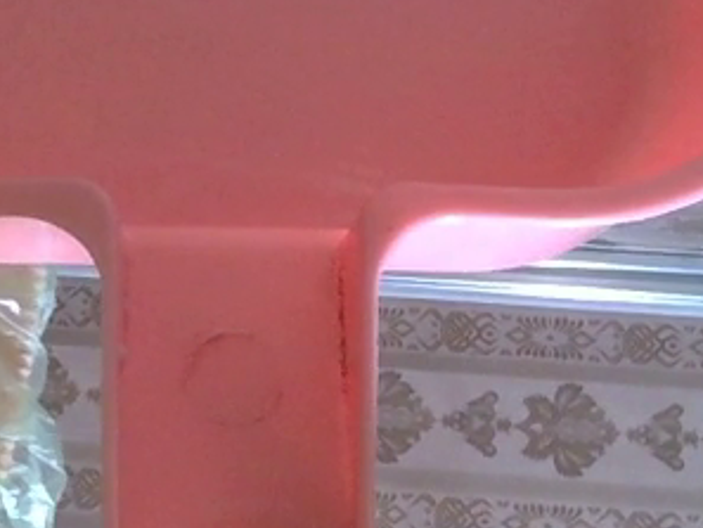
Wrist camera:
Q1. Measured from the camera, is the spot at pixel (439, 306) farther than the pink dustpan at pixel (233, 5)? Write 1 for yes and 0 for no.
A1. 1

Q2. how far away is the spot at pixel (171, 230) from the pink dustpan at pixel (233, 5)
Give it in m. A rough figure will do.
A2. They're about 0.05 metres apart.

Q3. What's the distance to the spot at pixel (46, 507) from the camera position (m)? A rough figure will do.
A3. Close to 0.16 metres.

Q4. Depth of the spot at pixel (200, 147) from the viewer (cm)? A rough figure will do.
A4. Somewhere near 12 centimetres.

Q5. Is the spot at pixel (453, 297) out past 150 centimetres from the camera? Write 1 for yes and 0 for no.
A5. 0

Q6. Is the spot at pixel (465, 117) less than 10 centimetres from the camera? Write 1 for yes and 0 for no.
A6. 0

